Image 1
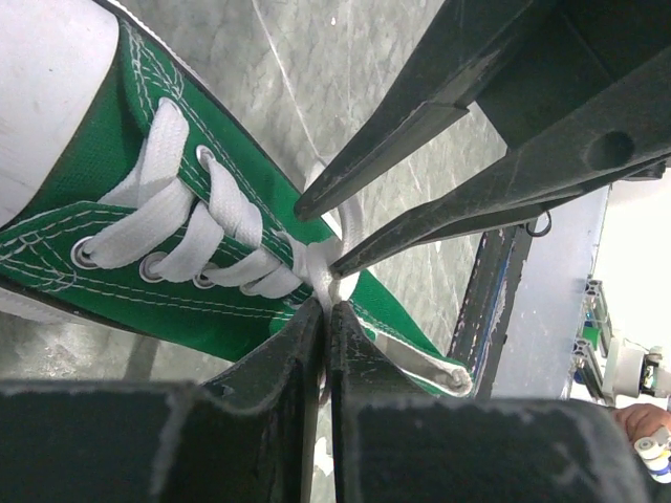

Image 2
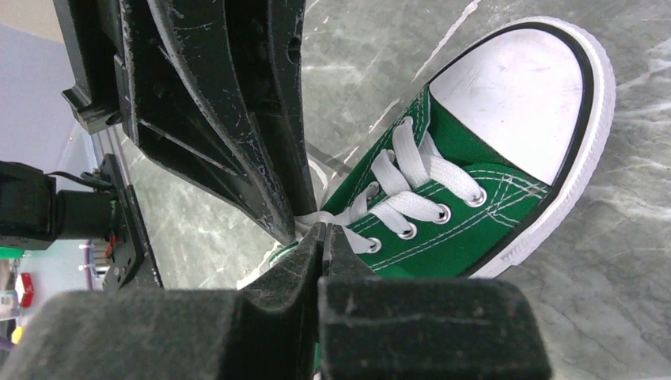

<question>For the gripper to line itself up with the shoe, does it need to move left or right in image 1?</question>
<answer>left</answer>
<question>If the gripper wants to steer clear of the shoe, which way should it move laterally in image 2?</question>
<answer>left</answer>
